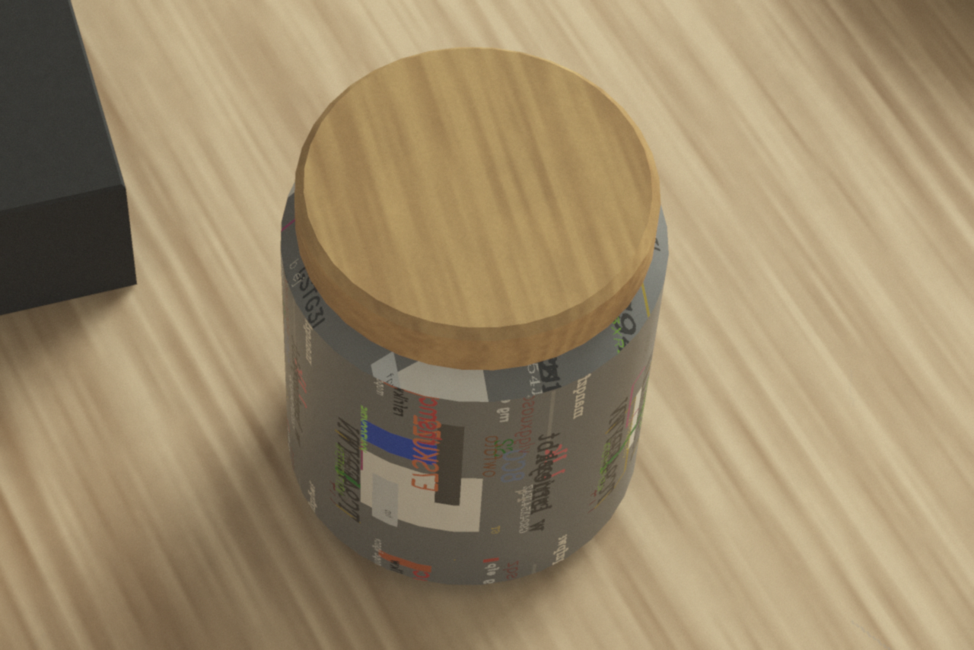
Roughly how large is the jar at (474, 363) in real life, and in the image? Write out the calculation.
Actual size: about 12.7 cm
Edges: (474, 47), (474, 584)
Size in pixels = 584 - 47 = 537 px
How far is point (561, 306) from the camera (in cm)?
56.7
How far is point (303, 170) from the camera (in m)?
0.58
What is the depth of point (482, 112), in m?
0.59
